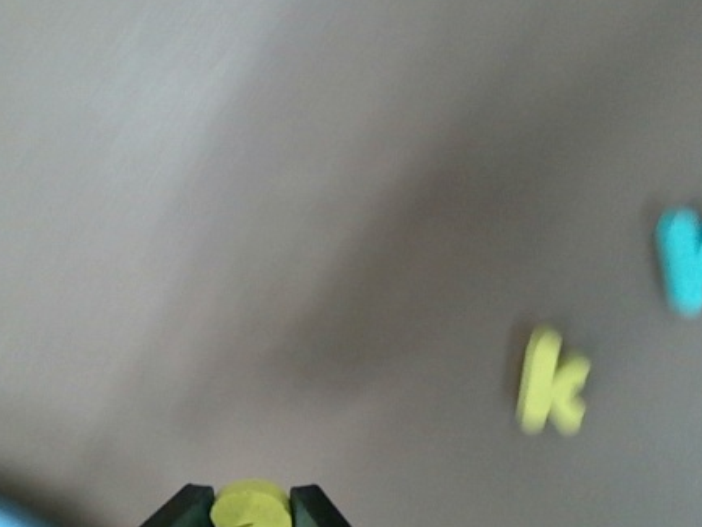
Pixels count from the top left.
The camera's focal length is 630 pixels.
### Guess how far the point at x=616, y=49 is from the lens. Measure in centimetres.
About 20.9 centimetres.

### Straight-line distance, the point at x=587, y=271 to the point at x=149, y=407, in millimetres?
Approximately 164 millimetres.

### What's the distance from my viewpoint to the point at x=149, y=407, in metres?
Roughly 0.224 metres.

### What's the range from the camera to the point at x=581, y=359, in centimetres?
I'd estimate 23.4 centimetres.

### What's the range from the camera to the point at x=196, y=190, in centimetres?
20.7 centimetres.

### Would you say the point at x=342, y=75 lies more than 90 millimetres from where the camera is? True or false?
true

